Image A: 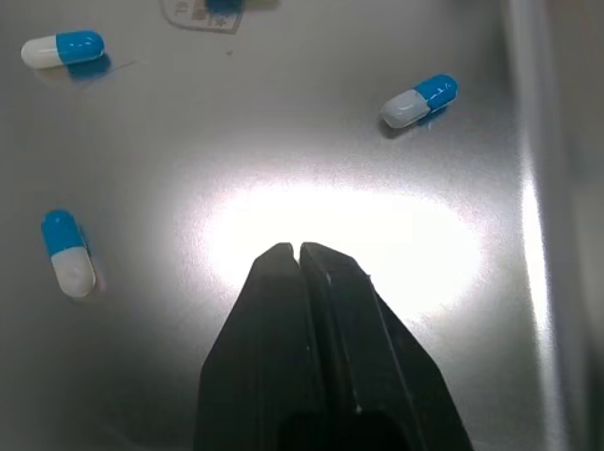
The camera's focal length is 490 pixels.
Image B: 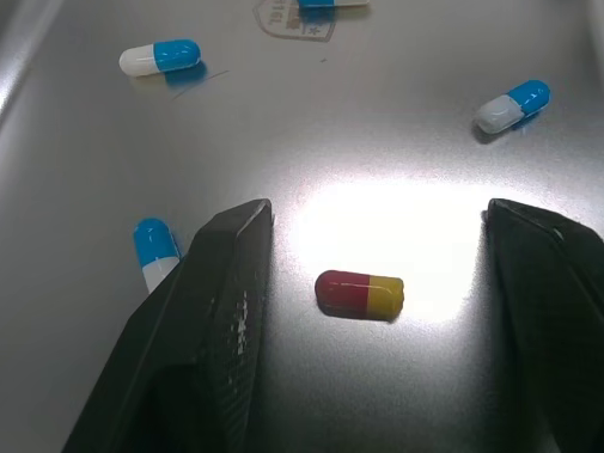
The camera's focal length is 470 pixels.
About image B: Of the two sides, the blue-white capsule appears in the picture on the right.
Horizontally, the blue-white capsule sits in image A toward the left.
